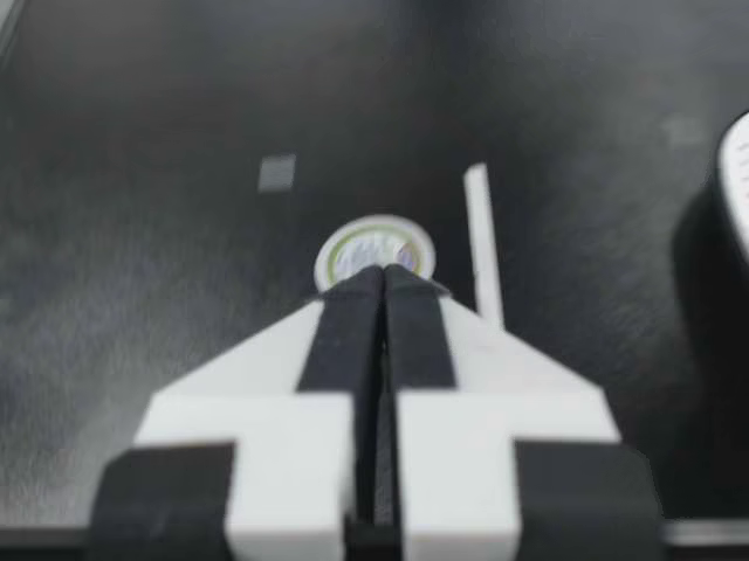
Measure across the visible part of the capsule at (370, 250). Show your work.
Real size: about 5.6 cm
Edges: (317, 256), (432, 244)
Size in the image = sqrt((432 - 317)^2 + (256 - 244)^2) = 116 px
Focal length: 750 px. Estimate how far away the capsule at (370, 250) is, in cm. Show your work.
Distance from the camera = focal length * real size / size in the image = 750 * 5.6 / 116 = 36.2 cm
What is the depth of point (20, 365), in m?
0.355
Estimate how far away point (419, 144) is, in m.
0.404
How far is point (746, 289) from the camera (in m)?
0.325
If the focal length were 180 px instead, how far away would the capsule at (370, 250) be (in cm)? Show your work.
Distance from the camera = focal length * real size / size in the image = 180 * 5.6 / 116 = 8.7 cm
